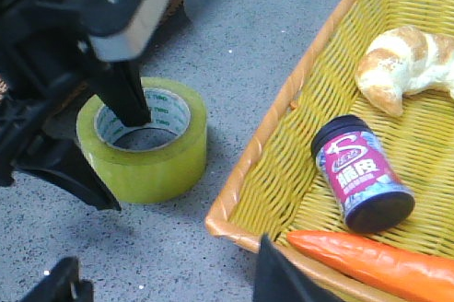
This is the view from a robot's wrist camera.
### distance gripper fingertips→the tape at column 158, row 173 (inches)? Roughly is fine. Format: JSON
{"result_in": 9}

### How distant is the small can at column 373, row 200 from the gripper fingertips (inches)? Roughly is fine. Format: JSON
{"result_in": 9}

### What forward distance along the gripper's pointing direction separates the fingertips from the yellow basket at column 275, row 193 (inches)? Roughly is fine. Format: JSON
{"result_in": 8}

